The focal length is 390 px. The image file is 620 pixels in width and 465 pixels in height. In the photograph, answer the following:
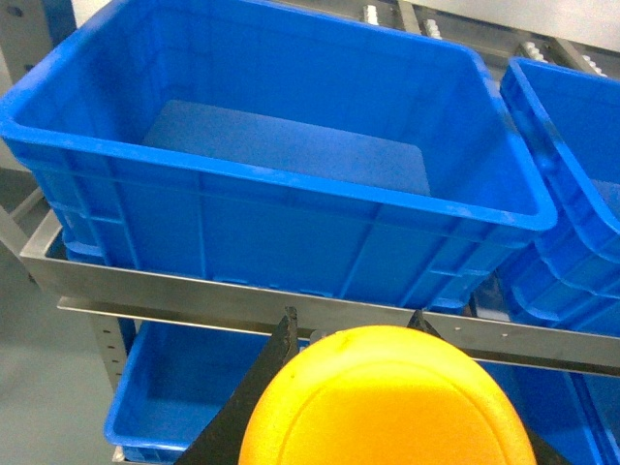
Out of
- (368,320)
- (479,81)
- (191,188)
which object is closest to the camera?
(191,188)

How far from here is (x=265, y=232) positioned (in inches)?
12.08

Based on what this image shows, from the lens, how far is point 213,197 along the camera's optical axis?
0.917 ft

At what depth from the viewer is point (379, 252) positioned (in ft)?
1.060

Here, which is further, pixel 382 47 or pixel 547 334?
pixel 382 47

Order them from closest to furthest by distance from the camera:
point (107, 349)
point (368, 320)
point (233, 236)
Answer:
1. point (233, 236)
2. point (368, 320)
3. point (107, 349)

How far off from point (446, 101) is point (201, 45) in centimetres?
33.9

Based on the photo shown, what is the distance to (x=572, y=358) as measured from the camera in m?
0.452

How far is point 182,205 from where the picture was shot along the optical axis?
0.288m

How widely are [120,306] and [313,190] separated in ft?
0.894

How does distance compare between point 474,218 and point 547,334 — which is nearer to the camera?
point 474,218

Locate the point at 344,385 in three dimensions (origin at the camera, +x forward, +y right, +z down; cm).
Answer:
(6.3, 0.4, 2.3)

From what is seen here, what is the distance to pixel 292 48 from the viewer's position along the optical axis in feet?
1.660

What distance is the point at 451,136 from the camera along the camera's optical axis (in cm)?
50.7

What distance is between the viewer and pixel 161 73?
52.5 cm

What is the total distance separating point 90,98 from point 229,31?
208 mm

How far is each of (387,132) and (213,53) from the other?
0.272 metres

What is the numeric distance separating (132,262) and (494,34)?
1.136 m

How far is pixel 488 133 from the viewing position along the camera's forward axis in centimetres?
41.5

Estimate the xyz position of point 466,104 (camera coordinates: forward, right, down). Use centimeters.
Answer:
(47.9, 18.5, -17.1)

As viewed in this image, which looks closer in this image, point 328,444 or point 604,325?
point 328,444

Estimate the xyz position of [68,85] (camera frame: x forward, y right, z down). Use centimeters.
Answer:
(32.8, -21.4, -13.3)

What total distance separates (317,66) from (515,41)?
84.0cm
